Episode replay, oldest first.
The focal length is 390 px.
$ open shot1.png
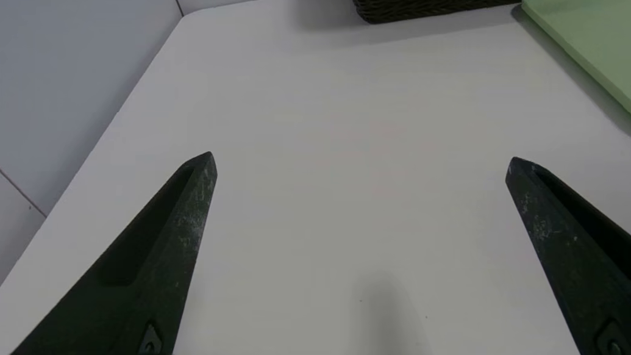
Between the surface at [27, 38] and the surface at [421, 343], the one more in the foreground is the surface at [421, 343].
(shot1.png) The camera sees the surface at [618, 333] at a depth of 2.8 inches.
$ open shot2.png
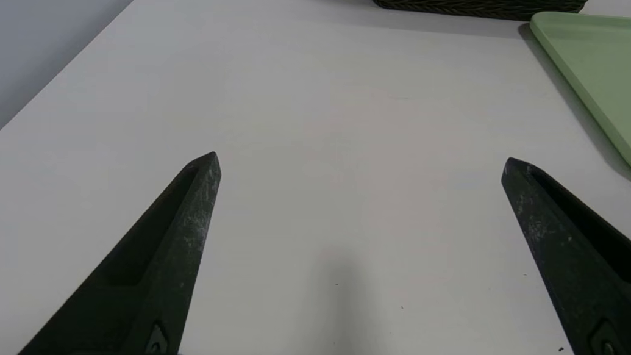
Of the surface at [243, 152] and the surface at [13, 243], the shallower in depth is the surface at [13, 243].
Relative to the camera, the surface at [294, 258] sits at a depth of 8.1 inches.
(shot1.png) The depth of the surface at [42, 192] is 12.5 inches.
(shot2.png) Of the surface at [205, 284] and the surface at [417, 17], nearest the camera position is the surface at [205, 284].
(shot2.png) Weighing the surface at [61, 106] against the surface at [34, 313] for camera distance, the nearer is the surface at [34, 313].
